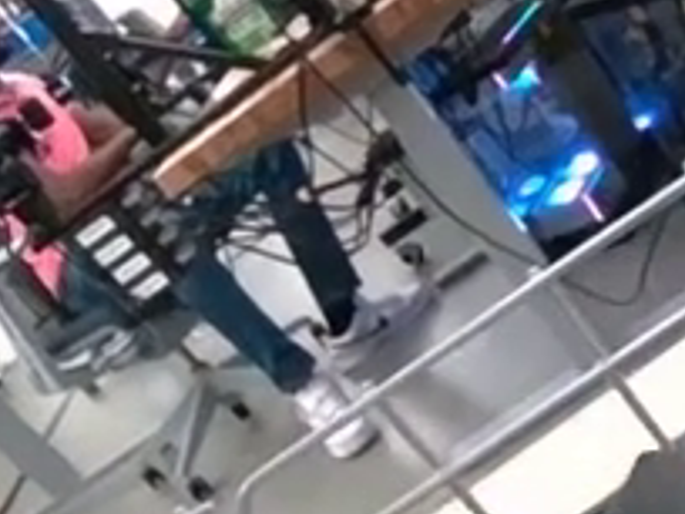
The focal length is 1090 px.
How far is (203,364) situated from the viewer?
3640mm

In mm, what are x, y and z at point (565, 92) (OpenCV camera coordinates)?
(541, -399, 2613)

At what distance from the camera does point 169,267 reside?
2.185m

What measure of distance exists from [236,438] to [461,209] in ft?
5.057

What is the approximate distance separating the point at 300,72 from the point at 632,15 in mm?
930

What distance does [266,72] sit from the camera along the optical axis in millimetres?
2057

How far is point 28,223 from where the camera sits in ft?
7.184

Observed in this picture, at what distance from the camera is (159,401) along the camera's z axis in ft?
12.268

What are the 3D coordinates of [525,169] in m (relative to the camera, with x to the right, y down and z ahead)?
(0.457, -0.217, 2.697)

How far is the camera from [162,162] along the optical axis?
203.6 cm

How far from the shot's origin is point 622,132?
2636mm

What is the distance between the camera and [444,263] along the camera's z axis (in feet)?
11.208

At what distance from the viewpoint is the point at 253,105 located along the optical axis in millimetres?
1980

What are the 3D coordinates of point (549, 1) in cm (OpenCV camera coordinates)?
(49.0, -60.2, 256.7)
